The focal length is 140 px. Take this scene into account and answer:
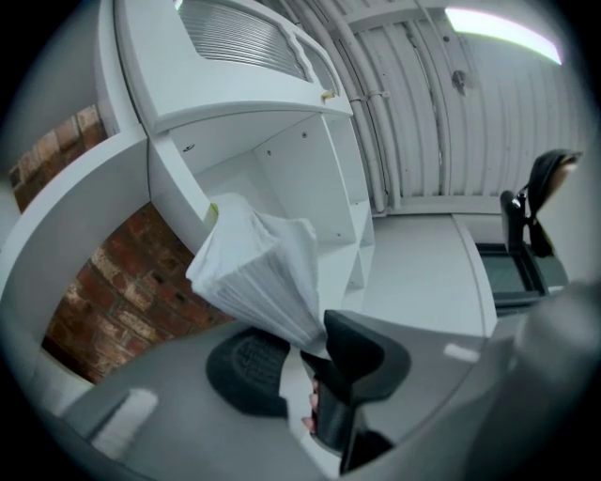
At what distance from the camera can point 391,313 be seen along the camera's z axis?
71.0 centimetres

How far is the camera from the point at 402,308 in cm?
70.3

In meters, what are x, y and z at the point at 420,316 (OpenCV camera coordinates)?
(0.661, 0.438, 0.623)

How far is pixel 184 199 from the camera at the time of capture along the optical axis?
9.2 centimetres

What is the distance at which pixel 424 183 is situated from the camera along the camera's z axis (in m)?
1.194

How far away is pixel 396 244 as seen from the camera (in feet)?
3.639

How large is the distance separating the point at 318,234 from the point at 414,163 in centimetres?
143.7

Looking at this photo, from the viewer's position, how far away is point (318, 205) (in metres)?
0.432

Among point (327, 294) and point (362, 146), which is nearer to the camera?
point (327, 294)

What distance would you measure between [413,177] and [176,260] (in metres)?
1.895

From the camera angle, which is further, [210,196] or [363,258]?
[363,258]

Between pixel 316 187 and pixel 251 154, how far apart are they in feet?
0.749

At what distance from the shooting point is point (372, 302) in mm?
809

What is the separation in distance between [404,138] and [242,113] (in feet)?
5.152

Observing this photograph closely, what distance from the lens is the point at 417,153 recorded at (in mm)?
1046

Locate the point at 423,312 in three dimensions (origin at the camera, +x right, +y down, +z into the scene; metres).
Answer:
(0.694, 0.423, 0.630)

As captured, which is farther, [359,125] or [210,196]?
[359,125]
